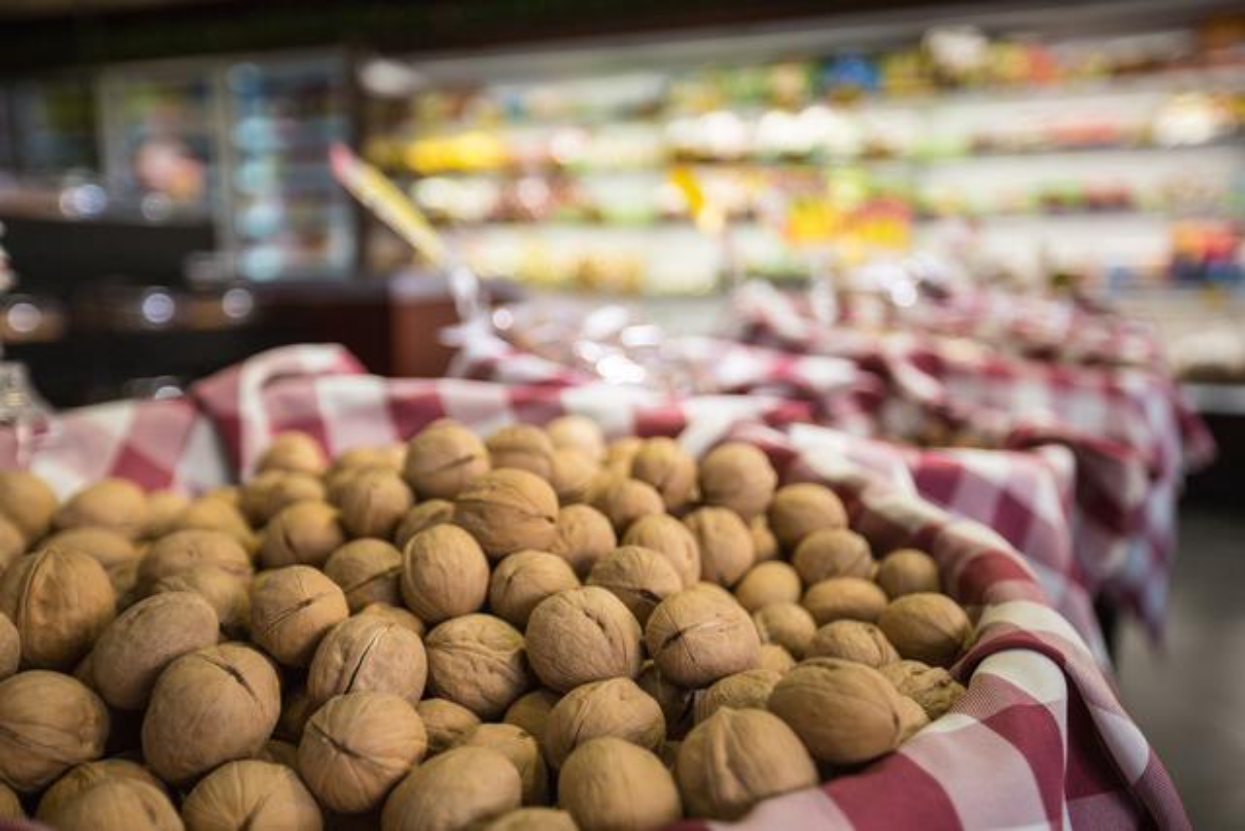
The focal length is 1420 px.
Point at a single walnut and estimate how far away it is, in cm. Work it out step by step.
Pixel: (209, 711)
Edges: (148, 763), (267, 662)
Size in the image = √((267 - 148)² + (763 - 662)²) = 156 px
Physical size ≈ 3.9 cm
Distance = focal length · physical size / size in the image = 1420 · 3.9 / 156 = 35.5 cm
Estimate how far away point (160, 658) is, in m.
0.377
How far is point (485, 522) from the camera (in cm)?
43.9
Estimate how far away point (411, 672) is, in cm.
38.2
